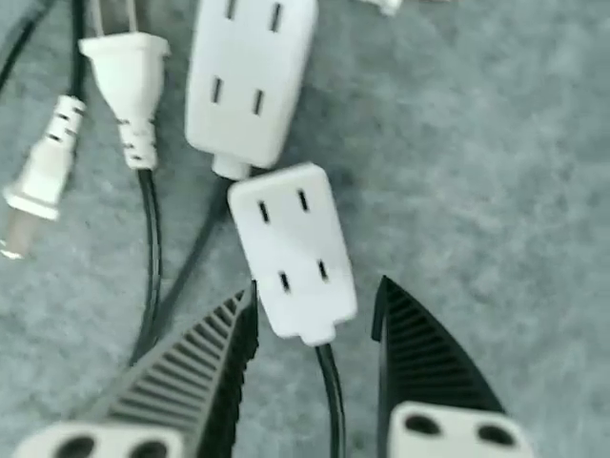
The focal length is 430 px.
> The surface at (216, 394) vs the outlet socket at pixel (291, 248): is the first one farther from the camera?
Nope
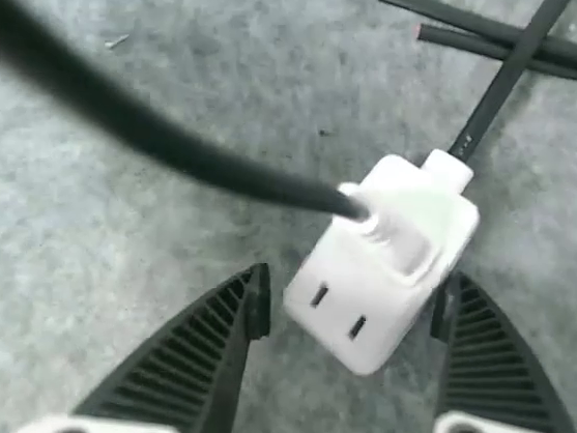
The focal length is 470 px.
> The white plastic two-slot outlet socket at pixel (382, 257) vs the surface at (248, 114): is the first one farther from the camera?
Nope
